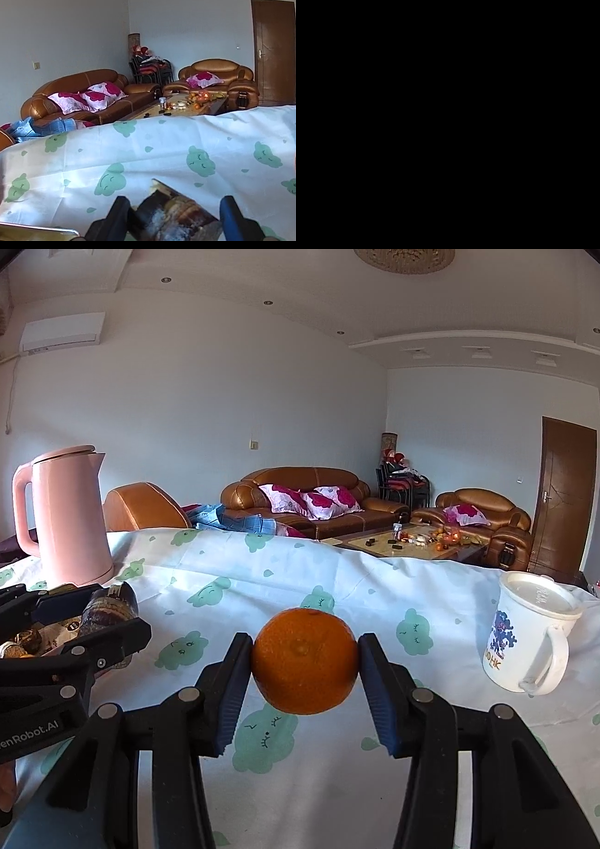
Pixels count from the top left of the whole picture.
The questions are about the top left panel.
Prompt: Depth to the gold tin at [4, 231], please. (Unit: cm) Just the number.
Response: 18.0

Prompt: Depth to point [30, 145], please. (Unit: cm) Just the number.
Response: 37.0

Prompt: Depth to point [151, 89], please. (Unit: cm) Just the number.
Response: 346.8

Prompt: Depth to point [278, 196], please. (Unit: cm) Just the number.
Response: 22.7

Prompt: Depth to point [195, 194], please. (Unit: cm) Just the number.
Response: 26.1

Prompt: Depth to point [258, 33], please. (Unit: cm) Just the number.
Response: 353.1

